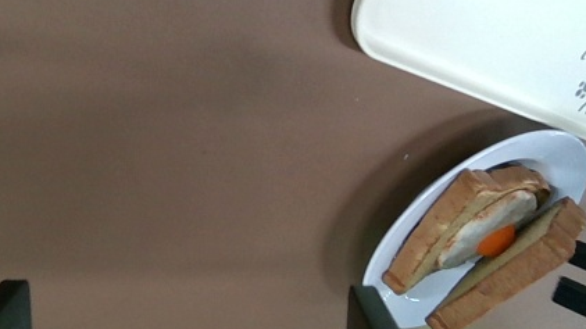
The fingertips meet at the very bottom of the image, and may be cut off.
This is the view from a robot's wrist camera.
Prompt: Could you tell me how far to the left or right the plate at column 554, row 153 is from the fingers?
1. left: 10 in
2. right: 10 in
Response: 2

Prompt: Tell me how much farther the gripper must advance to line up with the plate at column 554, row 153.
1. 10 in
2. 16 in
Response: 1

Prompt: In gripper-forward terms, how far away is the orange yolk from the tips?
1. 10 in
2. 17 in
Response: 1

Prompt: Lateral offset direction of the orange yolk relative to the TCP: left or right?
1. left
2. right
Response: 2

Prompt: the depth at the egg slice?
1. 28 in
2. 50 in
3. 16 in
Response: 3

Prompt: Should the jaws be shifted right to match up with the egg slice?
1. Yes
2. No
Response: 1

